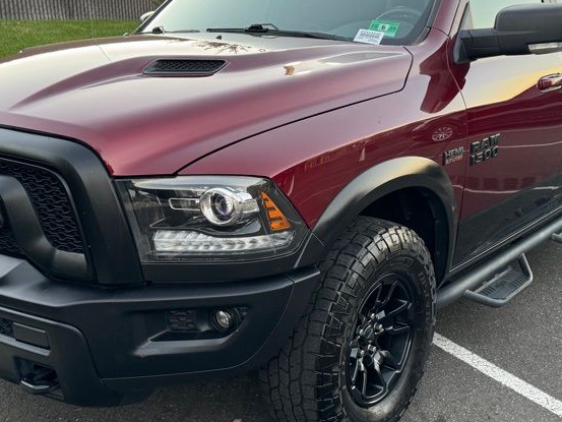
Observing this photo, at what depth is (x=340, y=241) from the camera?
2.41 m

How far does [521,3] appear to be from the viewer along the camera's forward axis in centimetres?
363

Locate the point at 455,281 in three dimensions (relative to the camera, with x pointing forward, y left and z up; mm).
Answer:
(3232, -781, -314)

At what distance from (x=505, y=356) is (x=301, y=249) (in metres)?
1.77

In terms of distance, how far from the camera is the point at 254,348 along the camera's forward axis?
2.16m

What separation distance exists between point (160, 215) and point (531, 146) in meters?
2.07

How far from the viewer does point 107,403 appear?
7.12ft

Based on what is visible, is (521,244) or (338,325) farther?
(521,244)

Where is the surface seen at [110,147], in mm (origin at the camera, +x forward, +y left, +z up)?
(1958, 462, 170)

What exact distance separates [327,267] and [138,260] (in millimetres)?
645

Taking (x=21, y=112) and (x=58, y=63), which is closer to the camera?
(x=21, y=112)

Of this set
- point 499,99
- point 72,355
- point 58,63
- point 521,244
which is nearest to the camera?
point 72,355

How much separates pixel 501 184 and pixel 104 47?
1812mm

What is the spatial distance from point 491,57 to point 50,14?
13817 mm

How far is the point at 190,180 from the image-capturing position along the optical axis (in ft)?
6.54

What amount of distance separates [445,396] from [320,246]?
1.27 metres

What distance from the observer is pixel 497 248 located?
11.6ft

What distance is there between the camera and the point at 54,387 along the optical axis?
214cm

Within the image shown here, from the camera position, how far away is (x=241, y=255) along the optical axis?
2049mm

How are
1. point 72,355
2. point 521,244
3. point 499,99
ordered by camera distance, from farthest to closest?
point 521,244 → point 499,99 → point 72,355

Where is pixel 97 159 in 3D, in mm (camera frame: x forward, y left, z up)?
(1949, 495, 139)

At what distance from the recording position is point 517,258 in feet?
11.8

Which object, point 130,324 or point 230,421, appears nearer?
point 130,324
